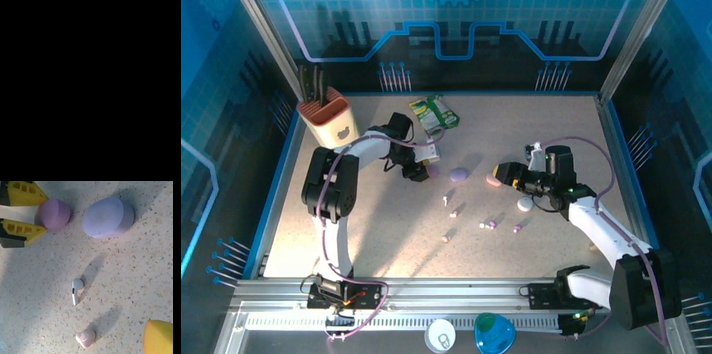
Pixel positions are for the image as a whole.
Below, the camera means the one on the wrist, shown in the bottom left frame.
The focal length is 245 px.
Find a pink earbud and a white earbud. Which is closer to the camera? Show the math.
Pink earbud: pixel (85, 338), depth ≈ 27.1 cm
White earbud: pixel (77, 284), depth ≈ 29.9 cm
Comparison: 27.1 < 29.9
Answer: pink earbud
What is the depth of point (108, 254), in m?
0.28
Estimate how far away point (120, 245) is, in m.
0.27
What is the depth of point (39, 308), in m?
0.37
